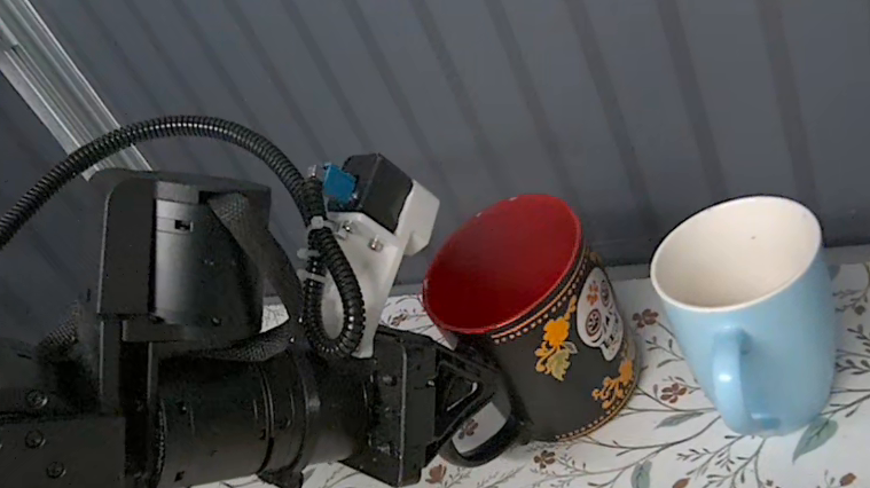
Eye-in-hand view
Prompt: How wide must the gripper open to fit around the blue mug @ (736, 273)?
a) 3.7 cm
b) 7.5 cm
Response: b

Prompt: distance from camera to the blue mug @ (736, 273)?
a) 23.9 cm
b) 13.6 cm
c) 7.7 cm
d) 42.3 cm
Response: d

